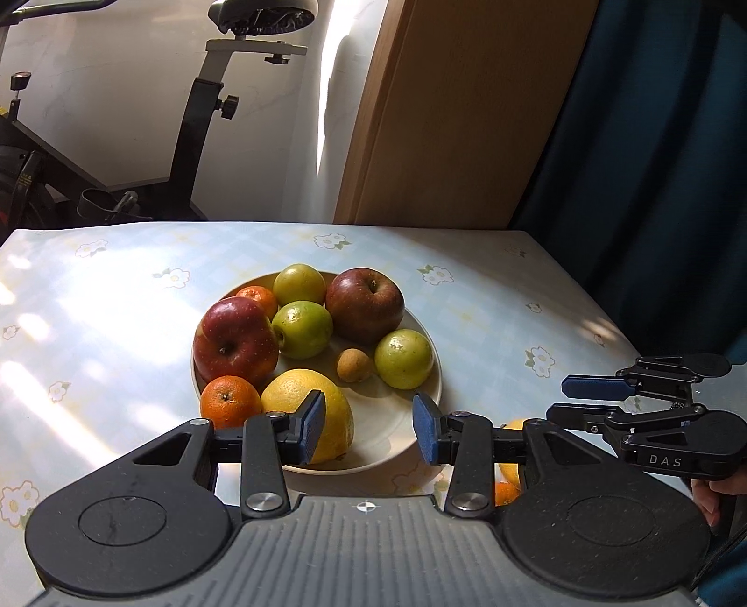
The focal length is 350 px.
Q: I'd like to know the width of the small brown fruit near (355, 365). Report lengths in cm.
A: 2.8 cm
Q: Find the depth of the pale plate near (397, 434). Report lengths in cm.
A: 24.2 cm
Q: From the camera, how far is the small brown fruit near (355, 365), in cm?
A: 25.9 cm
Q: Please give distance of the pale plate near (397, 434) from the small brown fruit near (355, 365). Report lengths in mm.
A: 60 mm
